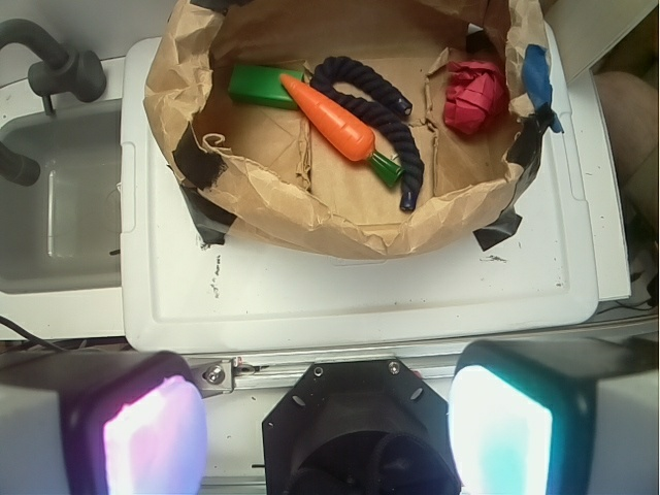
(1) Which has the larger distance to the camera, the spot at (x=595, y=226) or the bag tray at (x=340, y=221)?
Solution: spot at (x=595, y=226)
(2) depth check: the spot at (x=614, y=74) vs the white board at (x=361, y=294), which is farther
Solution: spot at (x=614, y=74)
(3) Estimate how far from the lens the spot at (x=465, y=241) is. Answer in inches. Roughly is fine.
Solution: 11
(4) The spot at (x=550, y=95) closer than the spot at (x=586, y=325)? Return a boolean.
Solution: true
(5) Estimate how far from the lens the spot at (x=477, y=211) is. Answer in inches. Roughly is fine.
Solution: 7
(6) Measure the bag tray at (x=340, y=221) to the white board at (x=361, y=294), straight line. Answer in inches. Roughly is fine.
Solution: 5
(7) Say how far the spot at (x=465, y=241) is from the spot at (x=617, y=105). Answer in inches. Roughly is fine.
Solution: 14
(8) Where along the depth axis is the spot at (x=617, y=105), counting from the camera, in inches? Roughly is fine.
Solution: 16
